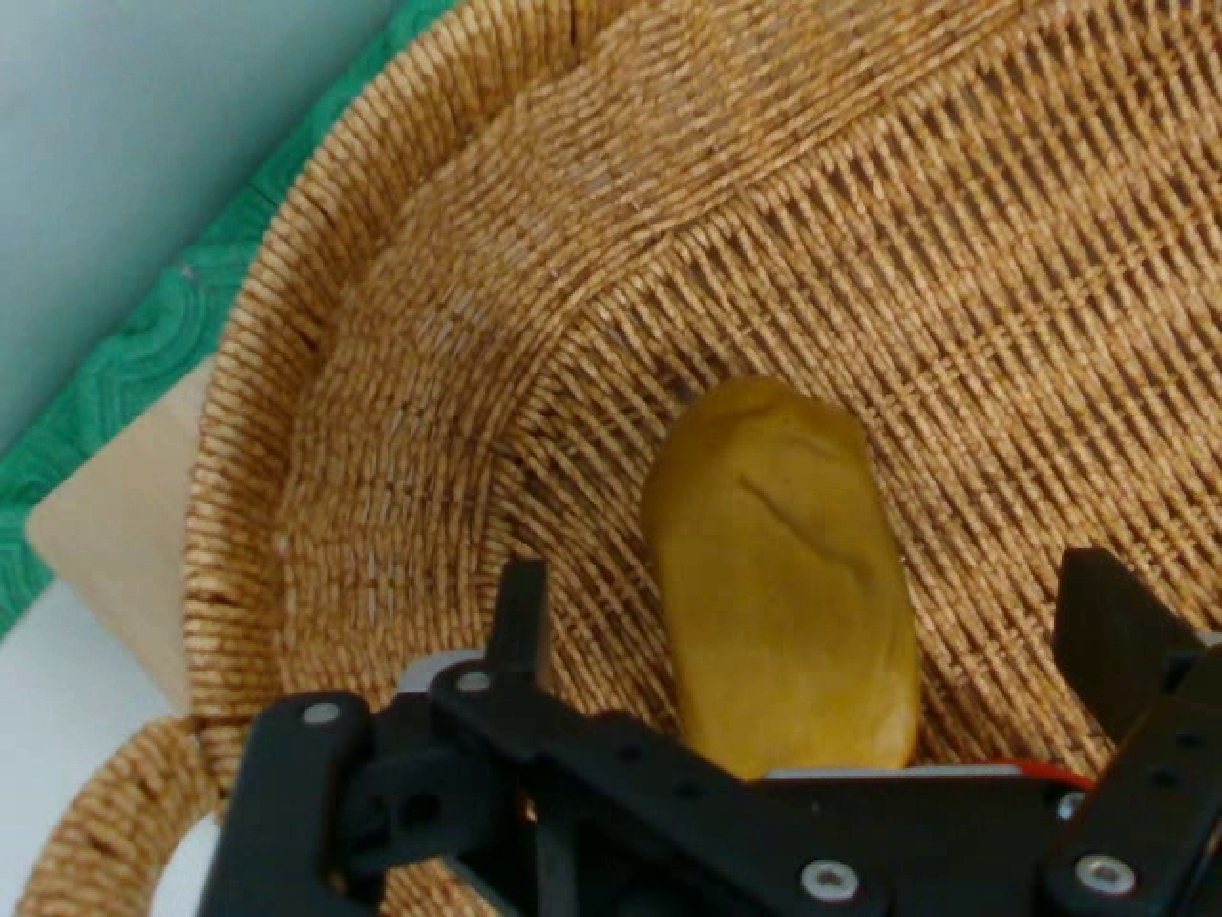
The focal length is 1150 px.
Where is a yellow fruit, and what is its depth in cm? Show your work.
Pixel: (785, 575)
Edges: (661, 603), (899, 557)
Apparent size = sqrt((899 - 661)^2 + (603 - 557)^2) = 242 px
True size: about 4.6 cm
Distance from the camera = focal length * true size / apparent size = 1150 * 4.6 / 242 = 21.9 cm
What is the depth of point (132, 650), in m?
0.27
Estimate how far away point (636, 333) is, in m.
0.27
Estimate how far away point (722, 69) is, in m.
0.26
